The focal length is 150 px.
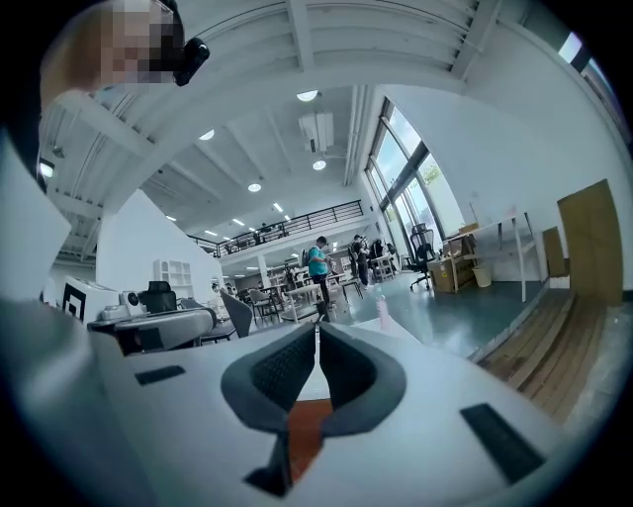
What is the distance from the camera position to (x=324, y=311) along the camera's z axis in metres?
0.632

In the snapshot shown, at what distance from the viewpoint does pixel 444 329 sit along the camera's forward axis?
3.288ft

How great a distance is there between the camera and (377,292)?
3.132 m

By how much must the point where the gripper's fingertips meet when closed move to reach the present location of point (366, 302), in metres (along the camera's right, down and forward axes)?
(0.974, 0.895, 2.570)

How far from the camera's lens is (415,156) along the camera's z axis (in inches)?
99.81

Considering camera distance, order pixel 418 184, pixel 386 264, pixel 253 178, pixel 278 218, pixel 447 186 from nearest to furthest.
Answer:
pixel 447 186, pixel 418 184, pixel 386 264, pixel 253 178, pixel 278 218

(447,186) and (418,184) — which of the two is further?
(418,184)

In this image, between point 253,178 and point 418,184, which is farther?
point 253,178

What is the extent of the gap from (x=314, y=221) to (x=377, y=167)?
3260mm

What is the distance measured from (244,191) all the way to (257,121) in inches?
142.36

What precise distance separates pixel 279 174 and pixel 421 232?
6189 millimetres

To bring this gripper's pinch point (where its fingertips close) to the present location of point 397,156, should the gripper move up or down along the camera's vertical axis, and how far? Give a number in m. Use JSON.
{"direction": "up", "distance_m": 2.593}

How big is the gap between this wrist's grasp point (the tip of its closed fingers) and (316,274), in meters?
2.831

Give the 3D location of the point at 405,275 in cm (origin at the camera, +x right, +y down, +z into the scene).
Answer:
(261.7, 68.0, 396.5)

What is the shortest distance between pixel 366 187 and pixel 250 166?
4.764 metres

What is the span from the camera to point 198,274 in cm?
368.4

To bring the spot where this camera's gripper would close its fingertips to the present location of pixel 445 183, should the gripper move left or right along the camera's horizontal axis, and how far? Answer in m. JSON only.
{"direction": "right", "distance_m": 2.458}

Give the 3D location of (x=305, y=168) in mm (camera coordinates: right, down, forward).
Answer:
(-465, -3772, 6219)

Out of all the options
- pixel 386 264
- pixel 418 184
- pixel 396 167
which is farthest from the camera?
pixel 386 264

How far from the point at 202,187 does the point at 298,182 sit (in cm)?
433.8

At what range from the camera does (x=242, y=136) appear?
3.978 m

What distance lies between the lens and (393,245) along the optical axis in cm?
496.7

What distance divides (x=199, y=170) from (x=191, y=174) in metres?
0.376

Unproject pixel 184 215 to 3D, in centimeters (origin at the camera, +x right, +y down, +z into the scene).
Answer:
(-692.1, -196.4, 629.2)

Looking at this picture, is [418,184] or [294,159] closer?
[418,184]

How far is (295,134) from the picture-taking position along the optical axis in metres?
4.401

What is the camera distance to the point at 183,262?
323.0cm
